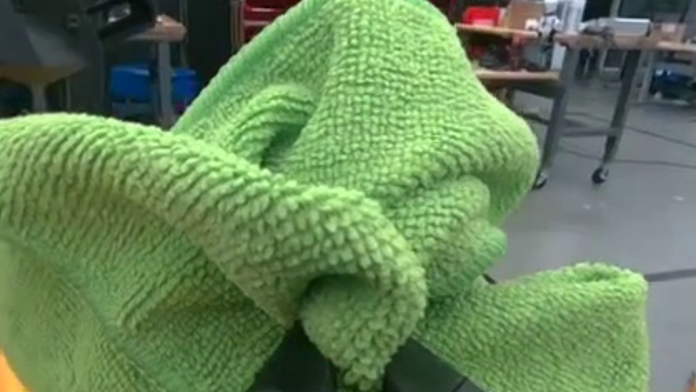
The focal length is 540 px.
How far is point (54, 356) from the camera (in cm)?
11.9
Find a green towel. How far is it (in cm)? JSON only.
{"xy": [312, 207], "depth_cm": 8.1}
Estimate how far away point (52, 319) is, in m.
0.12
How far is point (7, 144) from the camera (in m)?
0.09
